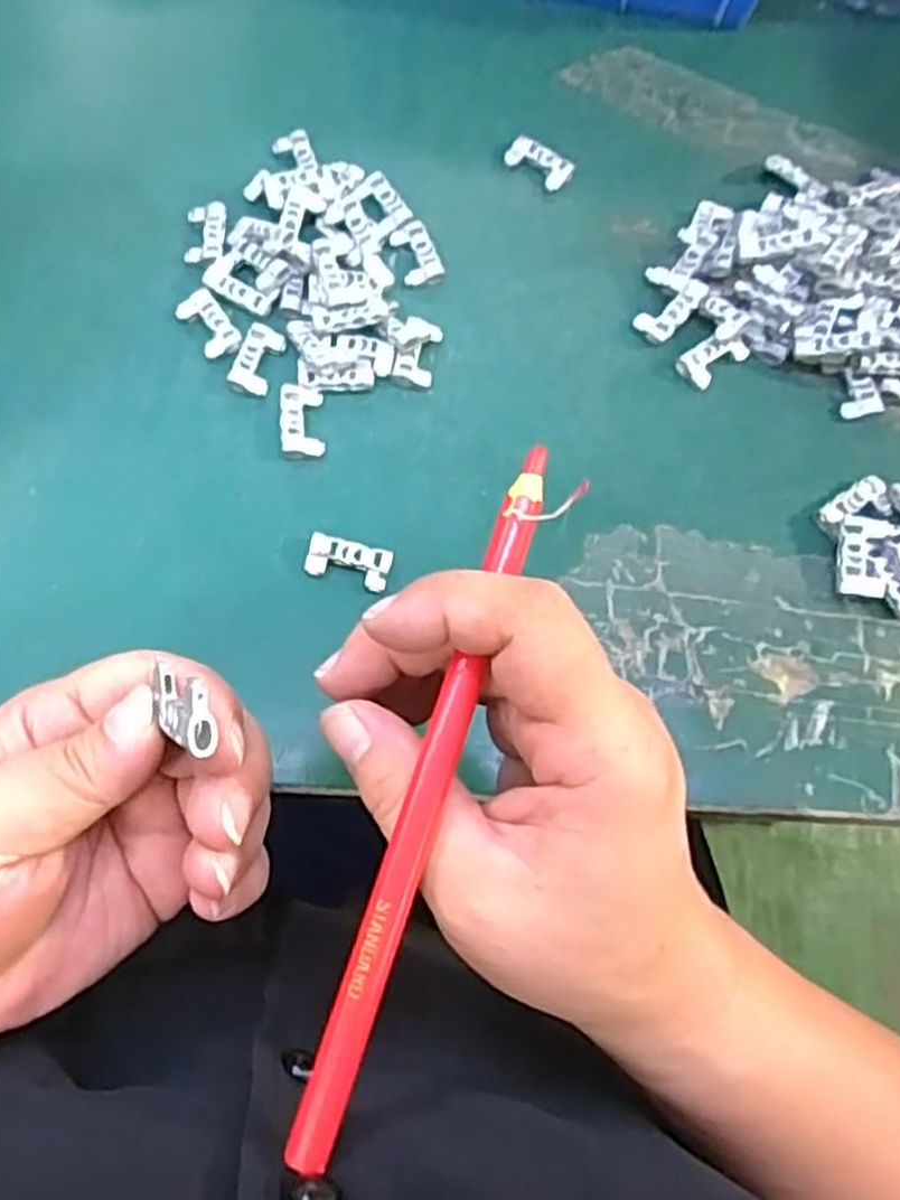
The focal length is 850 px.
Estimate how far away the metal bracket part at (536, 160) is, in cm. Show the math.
Opposite edges: (509, 145), (568, 181)
True size ≈ 3.1 cm
Apparent size = √((568 − 509)² + (181 − 145)²) = 69 px
Distance = focal length × true size / apparent size = 850 × 3.1 / 69 = 38.2 cm
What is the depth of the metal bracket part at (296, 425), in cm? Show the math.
Opposite edges: (300, 385), (303, 457)
True size ≈ 2.8 cm
Apparent size = √((303 − 300)² + (457 − 385)²) = 72 px
Distance = focal length × true size / apparent size = 850 × 2.8 / 72 = 33.1 cm
